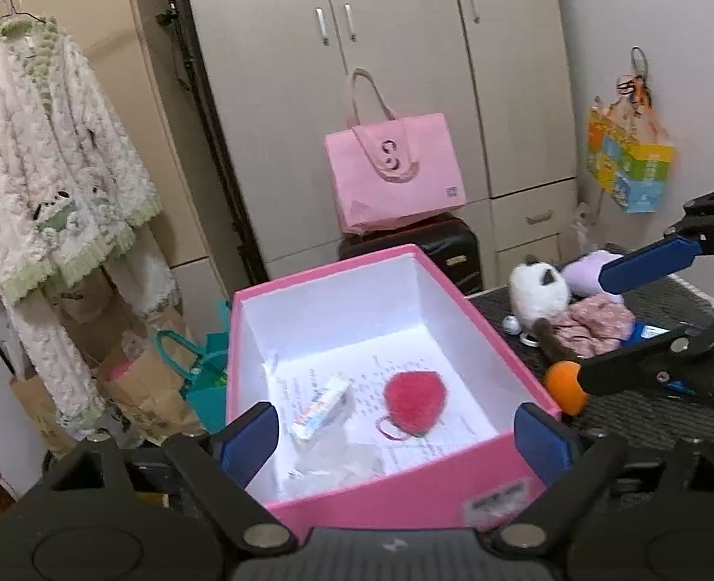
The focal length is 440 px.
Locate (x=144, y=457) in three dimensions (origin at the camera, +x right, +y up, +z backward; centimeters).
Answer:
(-5.2, -3.9, -9.1)

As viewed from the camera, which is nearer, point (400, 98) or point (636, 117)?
point (636, 117)

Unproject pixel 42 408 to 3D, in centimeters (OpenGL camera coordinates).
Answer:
(-99.0, -35.0, -106.4)

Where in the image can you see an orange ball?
[563,387]

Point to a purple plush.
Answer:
(589, 273)

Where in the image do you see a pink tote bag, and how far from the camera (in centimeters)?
[395, 176], 106.9 centimeters

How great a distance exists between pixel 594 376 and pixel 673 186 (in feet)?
3.40

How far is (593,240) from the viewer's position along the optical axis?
1.27 meters

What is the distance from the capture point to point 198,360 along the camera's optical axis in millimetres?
1186

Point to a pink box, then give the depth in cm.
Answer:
(404,496), 23.2 cm

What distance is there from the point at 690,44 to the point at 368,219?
2.966 ft

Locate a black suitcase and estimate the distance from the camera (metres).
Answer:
[457, 255], 1.075 metres

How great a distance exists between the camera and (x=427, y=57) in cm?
106.2

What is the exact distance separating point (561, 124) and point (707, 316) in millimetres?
1011

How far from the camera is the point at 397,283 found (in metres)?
0.49

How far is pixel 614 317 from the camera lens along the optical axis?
39.4 centimetres

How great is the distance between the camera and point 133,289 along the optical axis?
117.0cm

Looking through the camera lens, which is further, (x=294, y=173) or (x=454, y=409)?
(x=294, y=173)

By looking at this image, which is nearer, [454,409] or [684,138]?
[454,409]

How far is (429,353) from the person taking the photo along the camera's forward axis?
480 millimetres

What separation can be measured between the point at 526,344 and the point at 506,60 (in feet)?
3.30

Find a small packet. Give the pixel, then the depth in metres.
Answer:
(322,408), 0.376 metres

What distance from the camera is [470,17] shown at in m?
1.03
